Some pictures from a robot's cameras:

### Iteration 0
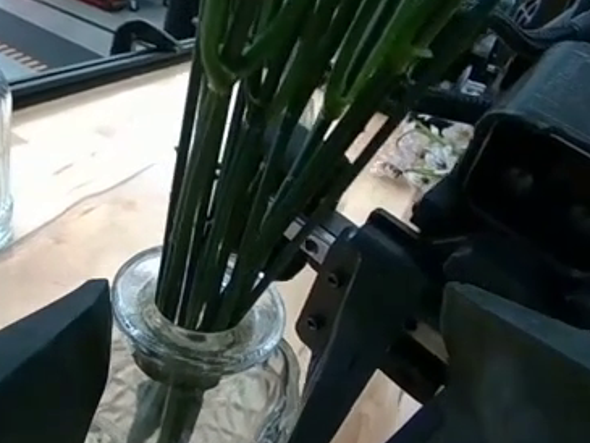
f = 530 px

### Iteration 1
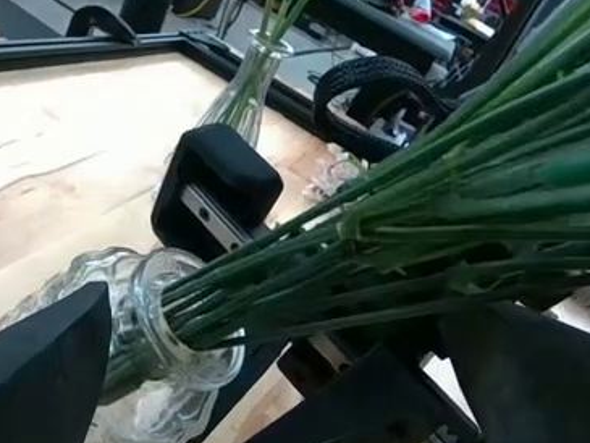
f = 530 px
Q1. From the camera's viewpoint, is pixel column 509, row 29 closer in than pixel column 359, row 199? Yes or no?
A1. no

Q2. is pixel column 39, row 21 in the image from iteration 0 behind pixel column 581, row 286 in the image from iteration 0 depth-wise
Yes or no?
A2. yes

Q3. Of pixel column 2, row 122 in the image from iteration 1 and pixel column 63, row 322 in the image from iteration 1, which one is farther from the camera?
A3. pixel column 2, row 122 in the image from iteration 1

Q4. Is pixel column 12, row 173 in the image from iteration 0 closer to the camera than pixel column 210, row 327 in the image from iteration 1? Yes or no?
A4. no

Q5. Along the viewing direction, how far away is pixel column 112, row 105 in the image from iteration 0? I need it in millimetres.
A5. 389 millimetres

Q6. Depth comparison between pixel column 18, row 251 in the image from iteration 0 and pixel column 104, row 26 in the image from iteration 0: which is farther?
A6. pixel column 104, row 26 in the image from iteration 0

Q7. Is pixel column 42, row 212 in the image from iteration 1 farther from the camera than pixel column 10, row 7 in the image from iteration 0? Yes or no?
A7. no

